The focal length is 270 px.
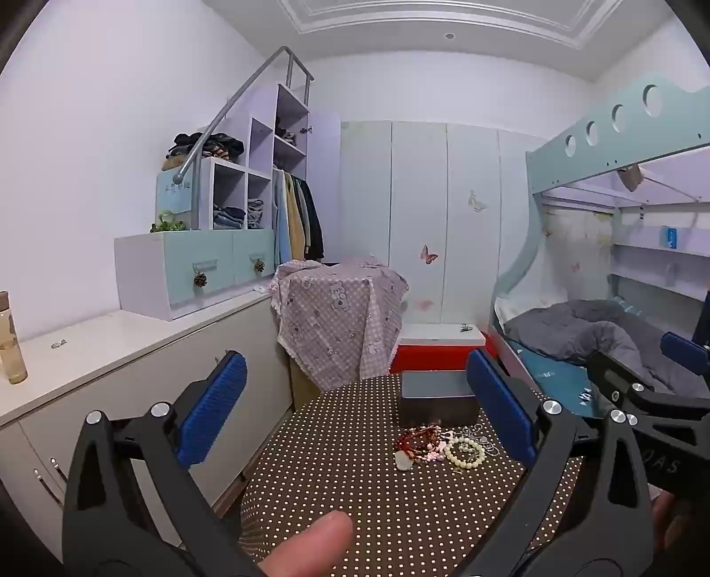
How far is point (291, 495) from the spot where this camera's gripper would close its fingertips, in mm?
292

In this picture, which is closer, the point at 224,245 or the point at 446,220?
the point at 224,245

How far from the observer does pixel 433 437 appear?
0.364 meters

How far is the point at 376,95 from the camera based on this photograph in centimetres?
173.1

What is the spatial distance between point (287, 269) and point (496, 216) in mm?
1411

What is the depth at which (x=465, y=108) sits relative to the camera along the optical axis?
1630 mm

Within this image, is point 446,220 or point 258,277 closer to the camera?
point 258,277

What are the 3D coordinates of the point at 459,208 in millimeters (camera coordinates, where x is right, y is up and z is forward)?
(701, 448, 1743)

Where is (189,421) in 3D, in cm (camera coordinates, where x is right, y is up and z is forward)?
(-5.1, -4.5, 6.4)

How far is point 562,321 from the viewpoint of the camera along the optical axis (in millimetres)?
1259

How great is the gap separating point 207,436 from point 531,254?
80.78 inches

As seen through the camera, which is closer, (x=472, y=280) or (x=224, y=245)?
(x=224, y=245)

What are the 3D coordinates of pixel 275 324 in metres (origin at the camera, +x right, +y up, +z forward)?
(-0.380, -0.233, 1.240)

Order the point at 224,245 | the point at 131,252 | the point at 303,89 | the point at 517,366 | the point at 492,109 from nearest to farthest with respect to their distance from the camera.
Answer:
the point at 131,252 < the point at 224,245 < the point at 517,366 < the point at 492,109 < the point at 303,89

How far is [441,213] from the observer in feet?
5.812

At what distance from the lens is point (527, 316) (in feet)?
4.729

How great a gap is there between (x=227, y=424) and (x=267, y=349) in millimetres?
405

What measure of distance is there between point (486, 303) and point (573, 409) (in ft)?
3.756

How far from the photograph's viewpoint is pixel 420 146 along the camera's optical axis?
172.9 centimetres

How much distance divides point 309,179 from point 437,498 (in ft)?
6.134

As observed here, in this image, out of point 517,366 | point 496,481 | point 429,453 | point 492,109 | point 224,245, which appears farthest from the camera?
point 492,109

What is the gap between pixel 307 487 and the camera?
278mm

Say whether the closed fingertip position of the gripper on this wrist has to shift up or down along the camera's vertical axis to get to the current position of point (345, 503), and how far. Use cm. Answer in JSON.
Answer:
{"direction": "down", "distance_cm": 25.0}

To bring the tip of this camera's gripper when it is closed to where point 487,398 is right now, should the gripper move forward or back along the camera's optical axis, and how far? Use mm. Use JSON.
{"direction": "back", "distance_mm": 43}

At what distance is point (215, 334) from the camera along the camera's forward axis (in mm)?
825

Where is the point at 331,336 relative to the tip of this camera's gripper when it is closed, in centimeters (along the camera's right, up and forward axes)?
(-11.4, -25.0, 110.7)

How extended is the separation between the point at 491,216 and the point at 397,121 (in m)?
0.940
